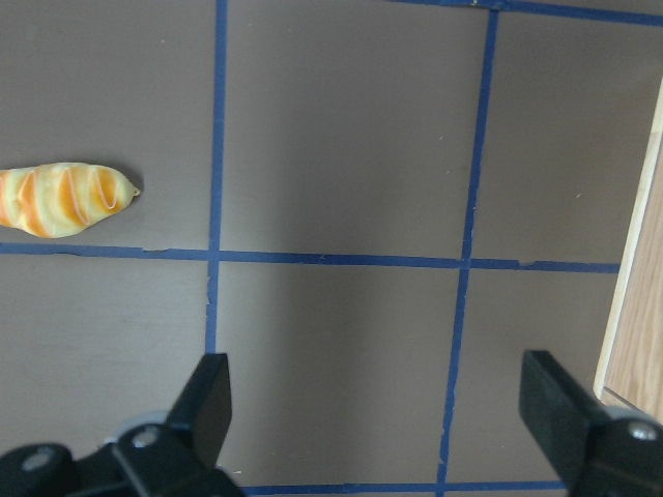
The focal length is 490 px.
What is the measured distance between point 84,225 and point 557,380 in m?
0.40

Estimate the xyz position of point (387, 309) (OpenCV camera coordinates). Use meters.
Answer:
(0.047, 0.061, 0.475)

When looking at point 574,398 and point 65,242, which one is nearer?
point 574,398

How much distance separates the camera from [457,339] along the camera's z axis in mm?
486

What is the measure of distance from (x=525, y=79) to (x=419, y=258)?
0.638 feet

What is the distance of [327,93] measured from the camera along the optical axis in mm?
438

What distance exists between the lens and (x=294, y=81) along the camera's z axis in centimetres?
43.3

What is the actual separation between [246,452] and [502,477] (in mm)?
273

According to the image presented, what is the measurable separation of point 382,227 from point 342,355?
0.435ft

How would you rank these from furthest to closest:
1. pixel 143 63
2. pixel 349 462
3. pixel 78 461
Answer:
pixel 349 462
pixel 143 63
pixel 78 461

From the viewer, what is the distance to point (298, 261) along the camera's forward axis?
0.46 metres

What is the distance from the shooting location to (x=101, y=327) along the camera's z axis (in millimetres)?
452

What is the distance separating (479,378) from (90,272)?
15.36 inches

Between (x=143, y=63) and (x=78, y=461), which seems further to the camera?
(x=143, y=63)

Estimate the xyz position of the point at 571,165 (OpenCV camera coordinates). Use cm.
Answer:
(22.4, -7.9, 46.8)

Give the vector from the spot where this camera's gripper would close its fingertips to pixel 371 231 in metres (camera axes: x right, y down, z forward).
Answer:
(0.018, -0.053, 0.302)

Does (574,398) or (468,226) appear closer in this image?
(574,398)

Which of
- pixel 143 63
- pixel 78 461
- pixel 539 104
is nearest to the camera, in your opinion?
pixel 78 461

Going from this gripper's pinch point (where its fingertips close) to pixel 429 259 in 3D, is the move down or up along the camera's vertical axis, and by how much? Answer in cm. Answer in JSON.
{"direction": "up", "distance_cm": 2.7}

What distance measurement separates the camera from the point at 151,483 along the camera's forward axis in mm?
82

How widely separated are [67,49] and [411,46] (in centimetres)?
29.9

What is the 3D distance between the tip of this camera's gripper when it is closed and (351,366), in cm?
33.1

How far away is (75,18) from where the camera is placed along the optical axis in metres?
0.41

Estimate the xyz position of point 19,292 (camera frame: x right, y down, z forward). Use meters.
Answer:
(-0.292, 0.042, 0.440)

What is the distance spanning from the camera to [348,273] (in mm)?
466

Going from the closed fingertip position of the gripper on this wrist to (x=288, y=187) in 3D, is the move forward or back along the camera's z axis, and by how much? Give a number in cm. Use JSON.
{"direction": "forward", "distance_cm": 28.9}

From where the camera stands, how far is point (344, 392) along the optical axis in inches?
19.07
